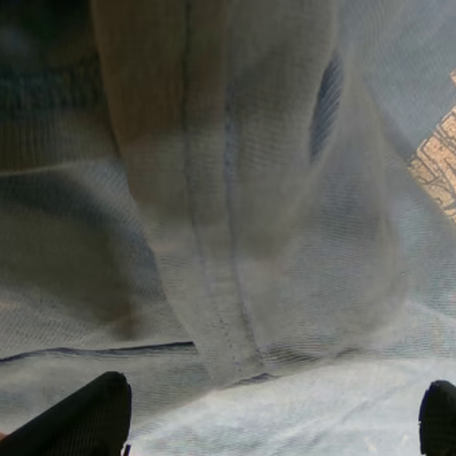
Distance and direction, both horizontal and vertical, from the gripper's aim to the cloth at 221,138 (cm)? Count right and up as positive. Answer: [-0.7, 5.8]
